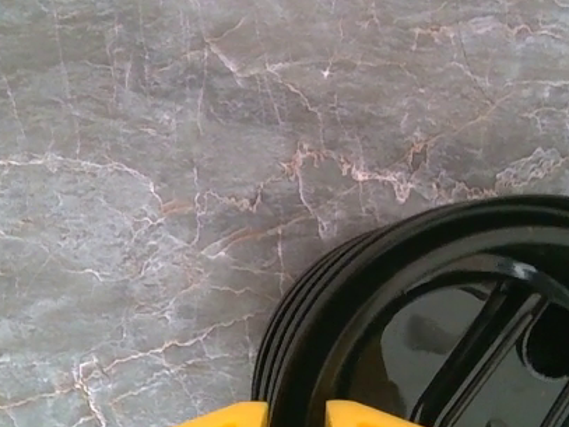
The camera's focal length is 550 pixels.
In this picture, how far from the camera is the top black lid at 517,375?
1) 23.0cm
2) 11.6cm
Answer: 2) 11.6cm
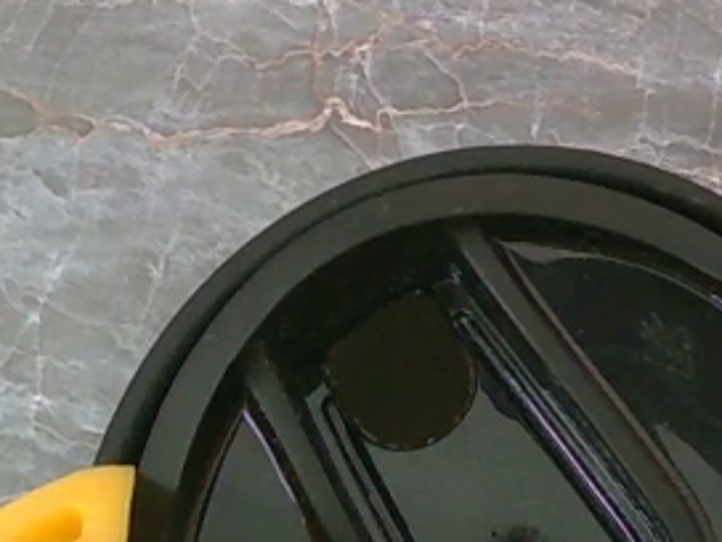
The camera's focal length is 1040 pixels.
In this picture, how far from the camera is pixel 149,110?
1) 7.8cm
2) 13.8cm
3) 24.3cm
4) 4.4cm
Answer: 3) 24.3cm
